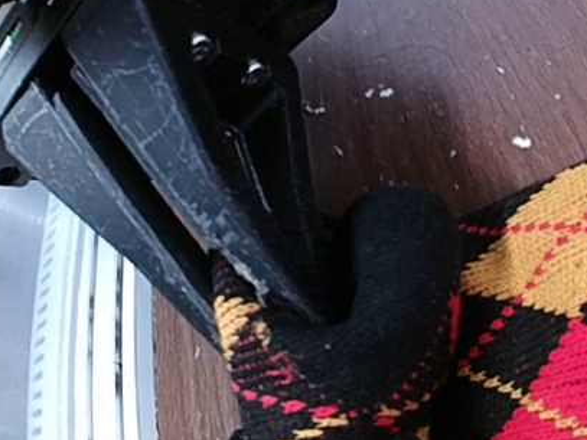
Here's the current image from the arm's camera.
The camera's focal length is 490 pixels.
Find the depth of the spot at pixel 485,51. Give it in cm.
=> 12.6 cm.
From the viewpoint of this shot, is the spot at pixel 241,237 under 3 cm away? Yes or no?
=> No.
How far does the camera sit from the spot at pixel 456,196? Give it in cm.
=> 12.0 cm.
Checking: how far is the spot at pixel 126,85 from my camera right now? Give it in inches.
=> 3.3 in.
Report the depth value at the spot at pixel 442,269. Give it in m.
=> 0.087 m.
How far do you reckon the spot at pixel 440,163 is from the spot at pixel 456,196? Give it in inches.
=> 0.4 in.
